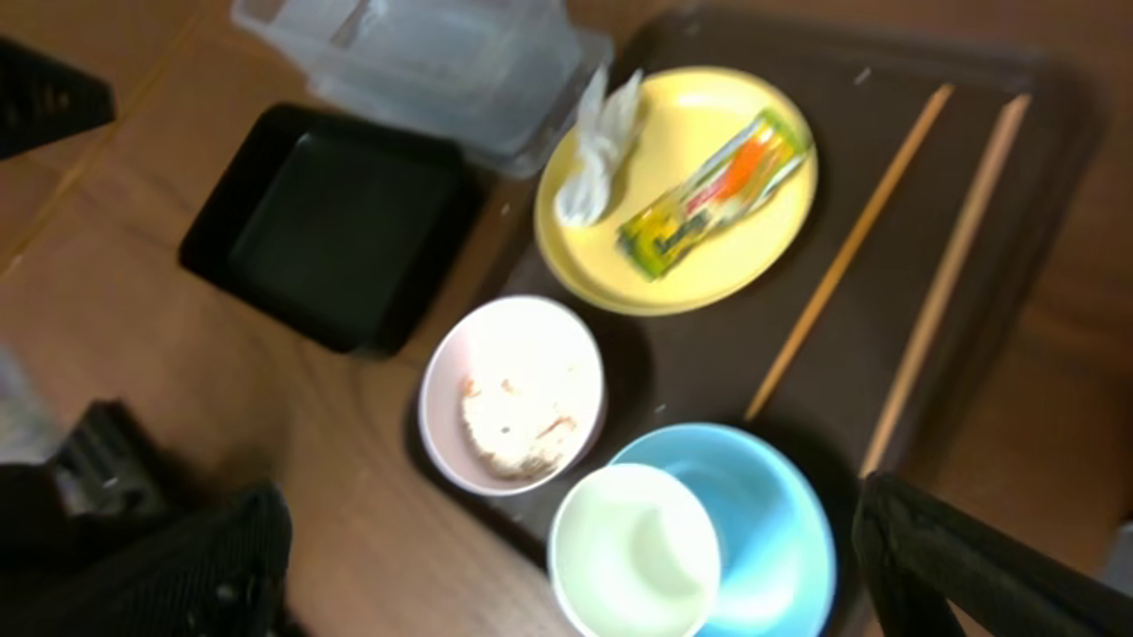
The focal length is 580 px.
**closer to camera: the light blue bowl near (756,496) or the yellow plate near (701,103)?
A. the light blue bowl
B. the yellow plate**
A

